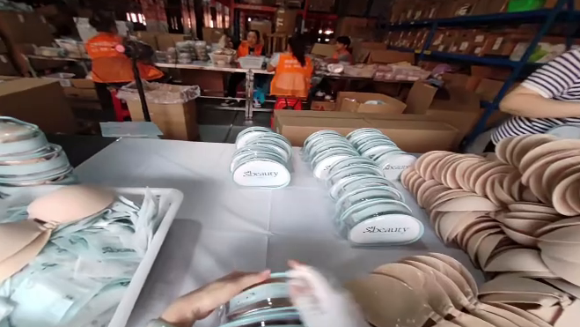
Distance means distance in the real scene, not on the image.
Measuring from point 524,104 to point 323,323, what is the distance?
1.15 metres

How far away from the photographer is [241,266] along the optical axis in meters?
0.51

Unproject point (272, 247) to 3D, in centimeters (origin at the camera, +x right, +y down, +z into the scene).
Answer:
(-3.9, 24.0, 58.3)

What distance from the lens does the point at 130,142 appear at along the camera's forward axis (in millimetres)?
1126

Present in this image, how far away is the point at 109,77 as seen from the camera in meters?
2.21

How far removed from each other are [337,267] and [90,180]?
0.74 metres

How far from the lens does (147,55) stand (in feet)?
6.97

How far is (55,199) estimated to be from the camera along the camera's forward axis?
47.0 centimetres

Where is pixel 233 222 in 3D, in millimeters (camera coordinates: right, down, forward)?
(-138, 190, 653)

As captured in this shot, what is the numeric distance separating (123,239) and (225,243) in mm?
209

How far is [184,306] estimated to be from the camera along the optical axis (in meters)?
0.32

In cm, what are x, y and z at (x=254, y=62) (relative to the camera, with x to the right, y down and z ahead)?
(-44.5, -160.5, 357.2)

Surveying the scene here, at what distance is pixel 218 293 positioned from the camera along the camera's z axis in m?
0.34

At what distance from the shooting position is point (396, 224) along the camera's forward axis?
1.939ft

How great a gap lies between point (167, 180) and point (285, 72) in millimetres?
2769

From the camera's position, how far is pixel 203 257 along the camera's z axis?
52.9cm

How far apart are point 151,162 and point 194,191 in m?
0.29
